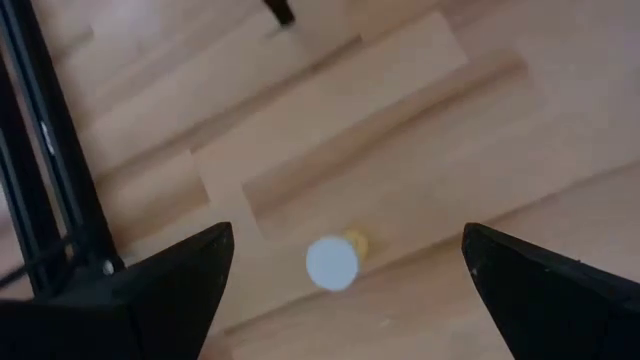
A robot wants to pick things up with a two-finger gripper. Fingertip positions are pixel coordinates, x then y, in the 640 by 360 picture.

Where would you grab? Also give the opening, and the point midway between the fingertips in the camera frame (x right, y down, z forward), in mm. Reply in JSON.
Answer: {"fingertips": [[316, 221], [373, 285]], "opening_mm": 49, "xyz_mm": [13, 40, 189]}

